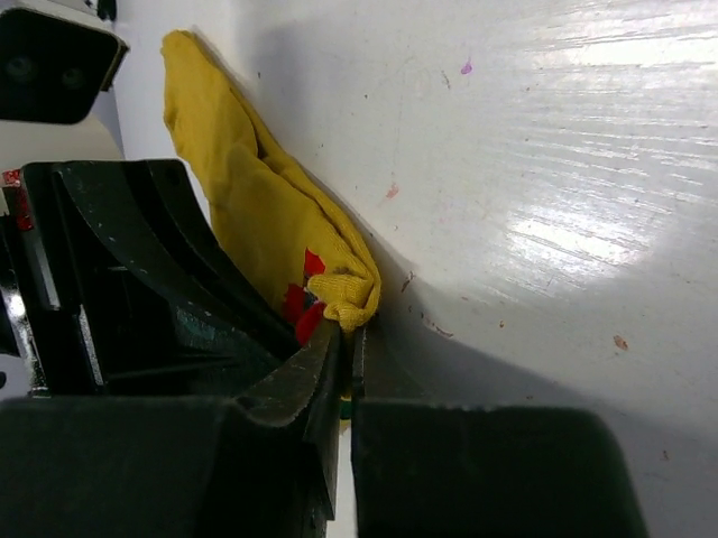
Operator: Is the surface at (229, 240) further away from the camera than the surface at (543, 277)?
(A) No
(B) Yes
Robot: (B) Yes
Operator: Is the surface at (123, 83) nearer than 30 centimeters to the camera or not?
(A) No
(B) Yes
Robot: (A) No
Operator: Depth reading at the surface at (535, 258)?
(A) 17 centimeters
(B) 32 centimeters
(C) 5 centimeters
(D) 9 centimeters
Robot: (D) 9 centimeters
